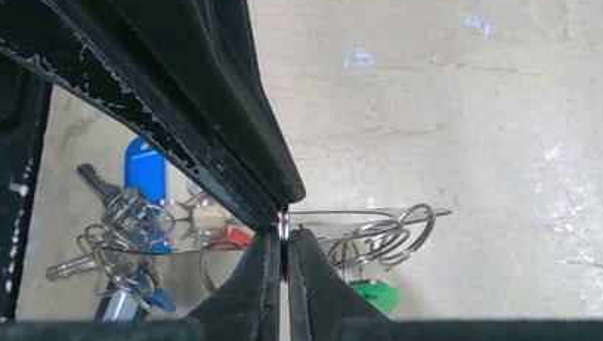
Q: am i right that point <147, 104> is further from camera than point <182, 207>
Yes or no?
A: no
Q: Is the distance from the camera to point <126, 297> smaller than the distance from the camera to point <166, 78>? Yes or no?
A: no
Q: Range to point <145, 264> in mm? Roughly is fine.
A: 312mm
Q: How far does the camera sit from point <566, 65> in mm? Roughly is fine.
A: 335mm
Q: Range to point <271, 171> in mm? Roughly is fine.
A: 135mm
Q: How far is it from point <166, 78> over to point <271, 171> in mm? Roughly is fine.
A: 30mm
